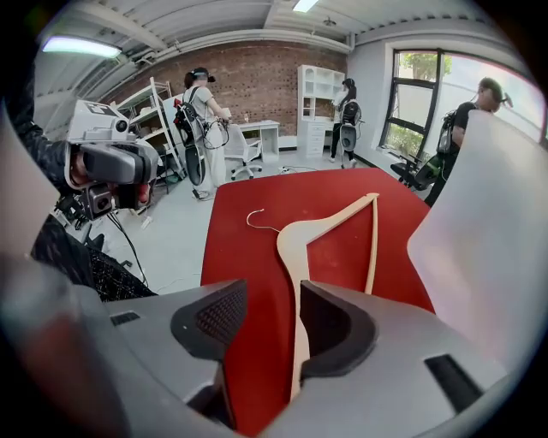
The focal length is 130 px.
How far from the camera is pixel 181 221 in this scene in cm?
145.1

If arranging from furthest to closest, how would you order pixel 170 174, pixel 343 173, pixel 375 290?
pixel 170 174 → pixel 343 173 → pixel 375 290

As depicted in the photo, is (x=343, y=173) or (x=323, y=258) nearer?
(x=323, y=258)

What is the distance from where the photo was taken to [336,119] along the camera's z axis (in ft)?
8.614

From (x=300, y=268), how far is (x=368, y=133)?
11.195 feet

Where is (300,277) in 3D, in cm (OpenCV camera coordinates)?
(3.5, 7.8, 15.4)

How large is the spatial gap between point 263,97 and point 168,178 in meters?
2.614

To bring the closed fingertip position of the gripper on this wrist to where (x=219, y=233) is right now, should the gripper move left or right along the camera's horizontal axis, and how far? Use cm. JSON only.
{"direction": "left", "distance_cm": 9.2}

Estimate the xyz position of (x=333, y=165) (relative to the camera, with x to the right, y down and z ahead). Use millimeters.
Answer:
(1251, -1047, 2414)

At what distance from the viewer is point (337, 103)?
1.761 metres

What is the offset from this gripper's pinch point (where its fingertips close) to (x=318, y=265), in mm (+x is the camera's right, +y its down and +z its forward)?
(74, 17, 67)

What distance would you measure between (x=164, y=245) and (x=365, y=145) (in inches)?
157.50

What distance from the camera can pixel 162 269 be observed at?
981mm

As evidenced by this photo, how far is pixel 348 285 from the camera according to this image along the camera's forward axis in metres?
0.147

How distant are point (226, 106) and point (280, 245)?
10.726 ft

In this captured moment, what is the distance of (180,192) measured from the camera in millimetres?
1971

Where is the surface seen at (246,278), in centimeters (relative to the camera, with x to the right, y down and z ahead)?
(-3.7, 8.7, 17.0)

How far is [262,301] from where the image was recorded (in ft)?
0.482

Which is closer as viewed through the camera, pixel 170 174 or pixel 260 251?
pixel 260 251

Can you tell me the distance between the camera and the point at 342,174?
0.374m

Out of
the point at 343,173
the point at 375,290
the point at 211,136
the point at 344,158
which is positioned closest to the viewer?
the point at 375,290

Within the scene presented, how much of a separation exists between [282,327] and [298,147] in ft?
11.430

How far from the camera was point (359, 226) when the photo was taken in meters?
0.219

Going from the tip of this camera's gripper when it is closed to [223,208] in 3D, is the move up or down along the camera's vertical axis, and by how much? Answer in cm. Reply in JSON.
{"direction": "up", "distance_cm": 7.2}

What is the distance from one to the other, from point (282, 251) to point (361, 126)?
3561 millimetres

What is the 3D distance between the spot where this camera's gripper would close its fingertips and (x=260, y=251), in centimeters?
9.5

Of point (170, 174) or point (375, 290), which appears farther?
point (170, 174)
